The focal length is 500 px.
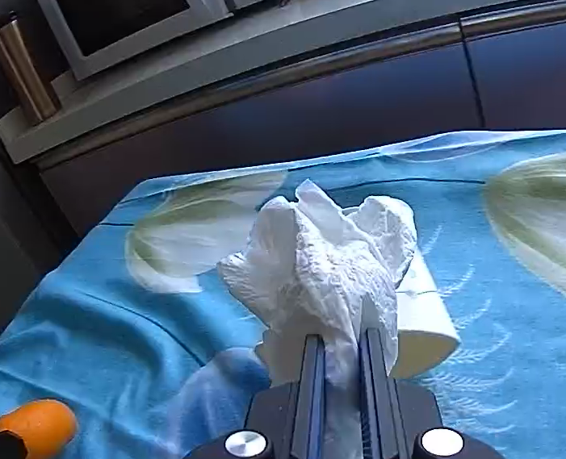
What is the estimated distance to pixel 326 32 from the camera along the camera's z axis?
0.575 meters

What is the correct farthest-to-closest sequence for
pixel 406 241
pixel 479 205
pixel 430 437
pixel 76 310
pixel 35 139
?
pixel 35 139 → pixel 76 310 → pixel 479 205 → pixel 406 241 → pixel 430 437

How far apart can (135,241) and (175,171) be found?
31.9 centimetres

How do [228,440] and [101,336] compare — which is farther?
[101,336]

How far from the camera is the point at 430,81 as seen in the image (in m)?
0.580

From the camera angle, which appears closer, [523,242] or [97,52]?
[523,242]

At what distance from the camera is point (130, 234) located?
458 millimetres

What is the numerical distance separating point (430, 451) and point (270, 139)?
629mm

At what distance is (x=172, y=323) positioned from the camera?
12.80 inches

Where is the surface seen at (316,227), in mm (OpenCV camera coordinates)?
(10, 0, 149)

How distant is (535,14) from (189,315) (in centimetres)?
50.5

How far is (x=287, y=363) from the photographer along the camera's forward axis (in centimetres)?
12.7

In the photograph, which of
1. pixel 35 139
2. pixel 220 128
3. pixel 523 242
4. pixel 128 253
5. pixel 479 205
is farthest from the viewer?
pixel 35 139

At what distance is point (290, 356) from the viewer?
12.7 centimetres

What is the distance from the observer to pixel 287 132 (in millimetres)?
669

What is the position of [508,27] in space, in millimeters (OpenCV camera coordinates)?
(263, -244, 512)

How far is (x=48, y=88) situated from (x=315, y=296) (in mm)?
834

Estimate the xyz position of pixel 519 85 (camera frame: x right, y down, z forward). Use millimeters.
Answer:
(292, -182, 551)

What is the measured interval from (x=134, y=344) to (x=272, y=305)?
216 millimetres

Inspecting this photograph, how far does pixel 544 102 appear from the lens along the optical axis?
55.4 centimetres

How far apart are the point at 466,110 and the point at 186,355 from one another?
0.475 metres

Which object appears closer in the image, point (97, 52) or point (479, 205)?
point (479, 205)

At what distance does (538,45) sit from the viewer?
51.3 centimetres
